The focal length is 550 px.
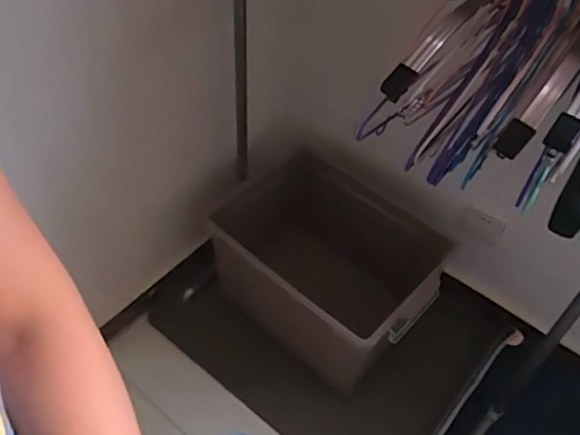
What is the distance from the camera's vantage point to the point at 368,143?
1.310 m

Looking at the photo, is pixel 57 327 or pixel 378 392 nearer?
pixel 57 327

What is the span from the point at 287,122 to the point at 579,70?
66.4cm

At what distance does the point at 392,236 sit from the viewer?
1305 millimetres

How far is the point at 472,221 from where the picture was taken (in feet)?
4.263

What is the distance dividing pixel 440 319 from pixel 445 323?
0.68 inches

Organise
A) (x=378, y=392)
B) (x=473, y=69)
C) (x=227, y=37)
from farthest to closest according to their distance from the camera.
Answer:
(x=378, y=392) → (x=227, y=37) → (x=473, y=69)

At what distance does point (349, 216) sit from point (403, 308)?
290 millimetres

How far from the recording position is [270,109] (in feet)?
3.919

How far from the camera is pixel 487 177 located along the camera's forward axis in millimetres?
1174

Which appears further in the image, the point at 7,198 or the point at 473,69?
the point at 473,69

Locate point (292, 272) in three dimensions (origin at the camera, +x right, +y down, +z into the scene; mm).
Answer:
(7, 138, 1358)

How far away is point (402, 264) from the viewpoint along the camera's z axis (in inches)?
50.86

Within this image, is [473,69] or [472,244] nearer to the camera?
[473,69]

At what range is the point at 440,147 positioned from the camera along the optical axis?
743 millimetres

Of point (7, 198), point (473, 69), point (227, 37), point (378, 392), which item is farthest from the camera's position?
point (378, 392)

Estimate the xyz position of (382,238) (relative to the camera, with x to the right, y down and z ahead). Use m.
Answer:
(0.223, 0.051, 1.322)

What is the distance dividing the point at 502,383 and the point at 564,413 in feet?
0.475

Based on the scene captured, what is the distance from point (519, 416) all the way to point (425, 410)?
226 millimetres

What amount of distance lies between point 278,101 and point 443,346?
69.0 centimetres

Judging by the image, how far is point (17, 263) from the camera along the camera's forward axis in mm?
305

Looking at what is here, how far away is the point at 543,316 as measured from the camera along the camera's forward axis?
50.45 inches

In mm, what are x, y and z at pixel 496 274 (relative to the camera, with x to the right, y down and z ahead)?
(499, 137, 1316)
